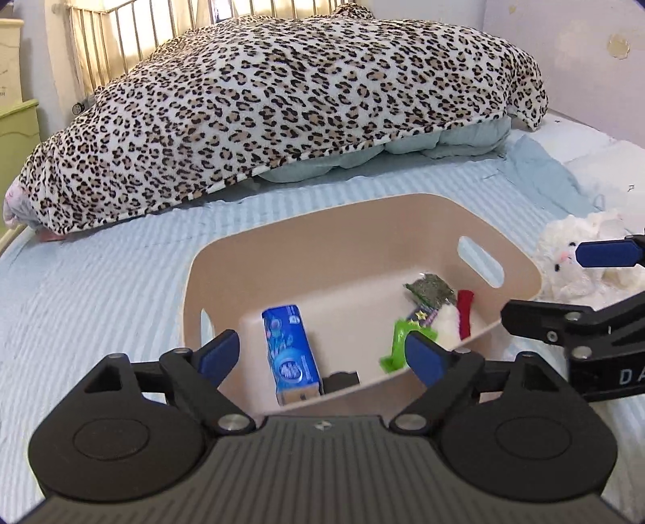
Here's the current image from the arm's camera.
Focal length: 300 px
camera-to-leopard-print blanket located at (302, 100) minus camera-to-dark green packet located at (429, 287)?
Answer:
Close to 16.8 centimetres.
How far does the spot at (71, 246) lie from the point of view of this shot?
Answer:
About 54.6 centimetres.
Find the depth of the small red-and-white plush located at (456, 317).
Answer:
27.9 centimetres, roughly.
Camera-to-white plush rabbit located at (570, 248) range?
Answer:
Looks like 26.9 centimetres.
how far away is the beige bin located at (362, 209) from the camera in this shot
Answer:
33.5 centimetres from the camera.
